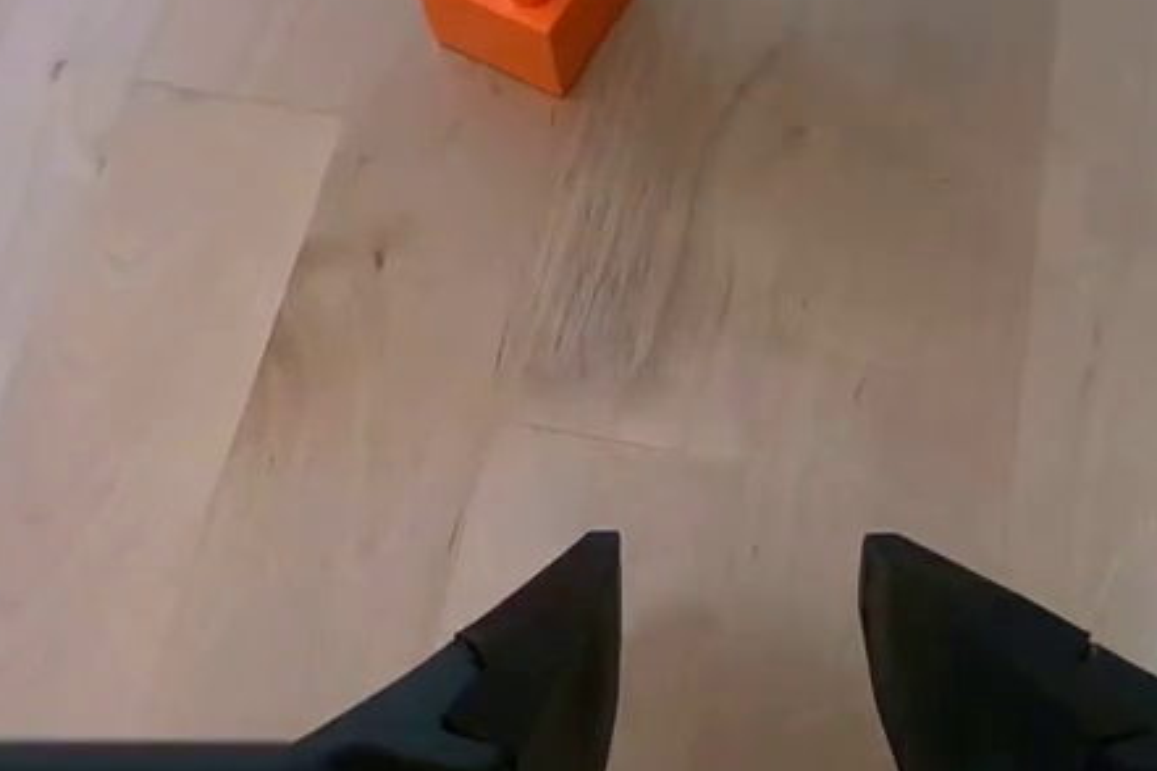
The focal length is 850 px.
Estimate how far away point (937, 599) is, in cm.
8.4
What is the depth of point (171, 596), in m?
0.149
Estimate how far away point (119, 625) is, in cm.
14.8
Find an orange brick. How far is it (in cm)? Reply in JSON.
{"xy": [526, 11], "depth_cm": 15.7}
